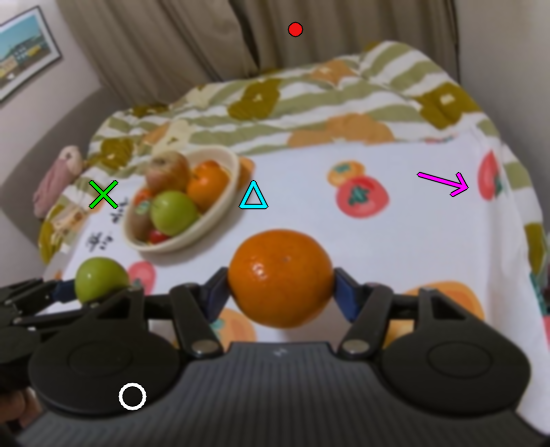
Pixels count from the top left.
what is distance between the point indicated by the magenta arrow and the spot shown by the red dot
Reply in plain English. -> The distance is about 118.3 cm.
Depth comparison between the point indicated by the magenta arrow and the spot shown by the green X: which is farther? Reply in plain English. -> It's the spot shown by the green X.
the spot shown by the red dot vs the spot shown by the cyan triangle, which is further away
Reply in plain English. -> The spot shown by the red dot is further.
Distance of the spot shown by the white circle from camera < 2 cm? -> No.
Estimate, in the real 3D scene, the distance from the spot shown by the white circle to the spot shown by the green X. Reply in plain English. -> About 117.7 cm.
